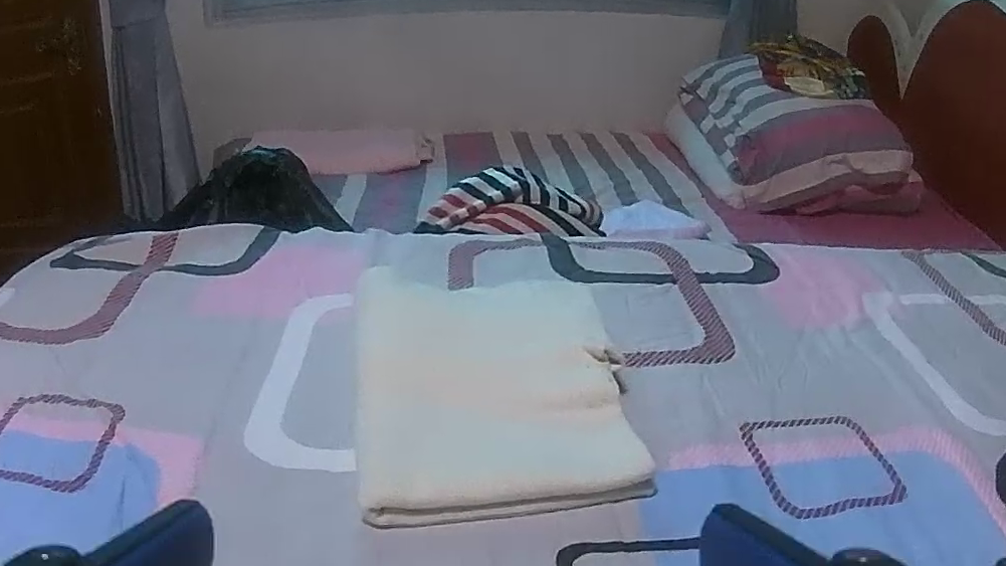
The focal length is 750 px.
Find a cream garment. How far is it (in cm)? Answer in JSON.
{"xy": [489, 399], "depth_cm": 41.3}
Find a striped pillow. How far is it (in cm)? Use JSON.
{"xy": [796, 138], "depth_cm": 160.0}
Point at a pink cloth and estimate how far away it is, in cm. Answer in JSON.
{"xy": [339, 150], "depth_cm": 200.1}
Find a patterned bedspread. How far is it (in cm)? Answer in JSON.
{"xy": [932, 454], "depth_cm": 41.0}
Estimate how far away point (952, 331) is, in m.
0.602
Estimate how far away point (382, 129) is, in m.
2.187
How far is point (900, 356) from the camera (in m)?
0.533
